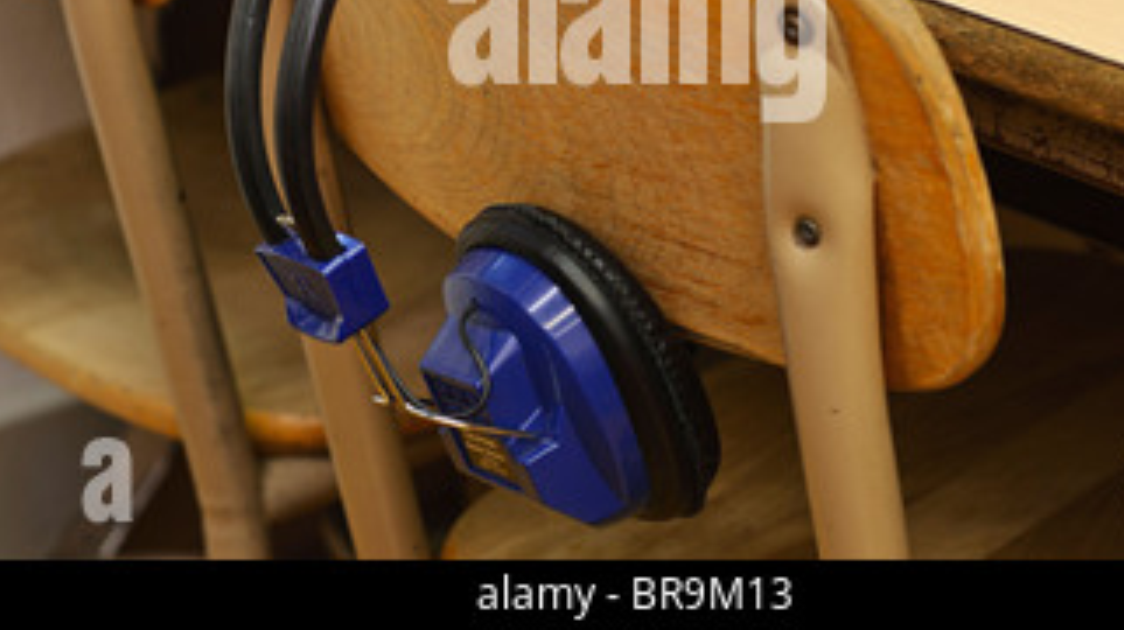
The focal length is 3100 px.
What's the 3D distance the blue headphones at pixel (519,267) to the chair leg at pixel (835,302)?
90 millimetres.
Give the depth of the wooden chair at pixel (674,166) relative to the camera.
795 millimetres.
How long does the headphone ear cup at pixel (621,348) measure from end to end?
88 millimetres.
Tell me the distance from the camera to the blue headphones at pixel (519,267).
813 millimetres.
